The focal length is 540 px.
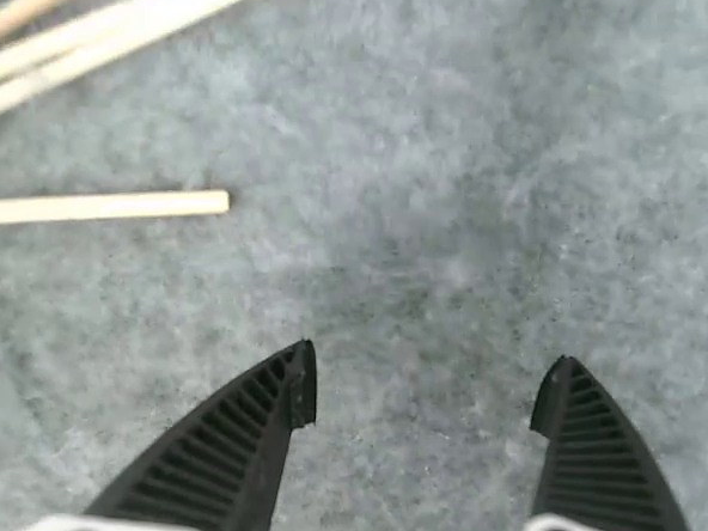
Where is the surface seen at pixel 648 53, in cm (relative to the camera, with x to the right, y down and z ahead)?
(8.0, -5.8, 14.8)

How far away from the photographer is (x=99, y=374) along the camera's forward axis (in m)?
0.147

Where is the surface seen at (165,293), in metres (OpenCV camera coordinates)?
(-0.051, 0.008, 0.148)

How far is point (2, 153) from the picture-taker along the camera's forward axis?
150mm

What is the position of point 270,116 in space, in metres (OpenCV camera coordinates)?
(-0.023, -0.041, 0.149)

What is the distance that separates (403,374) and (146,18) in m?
0.119

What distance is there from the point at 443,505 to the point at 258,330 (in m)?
0.068

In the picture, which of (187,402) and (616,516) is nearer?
(616,516)

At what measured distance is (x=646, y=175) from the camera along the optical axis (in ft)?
0.481

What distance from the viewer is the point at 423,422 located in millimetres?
145

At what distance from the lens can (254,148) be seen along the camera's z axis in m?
0.149

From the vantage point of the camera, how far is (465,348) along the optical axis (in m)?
0.146

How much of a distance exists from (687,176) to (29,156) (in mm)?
179

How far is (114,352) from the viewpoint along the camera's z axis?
0.483 ft

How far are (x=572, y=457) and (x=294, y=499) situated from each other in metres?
0.079

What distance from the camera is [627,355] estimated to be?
0.145 m

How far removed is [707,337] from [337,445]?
10.4cm

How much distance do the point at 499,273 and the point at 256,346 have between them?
6.9cm

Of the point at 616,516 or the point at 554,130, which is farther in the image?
the point at 554,130

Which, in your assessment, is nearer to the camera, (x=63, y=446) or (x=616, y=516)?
(x=616, y=516)

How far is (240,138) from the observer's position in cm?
14.9
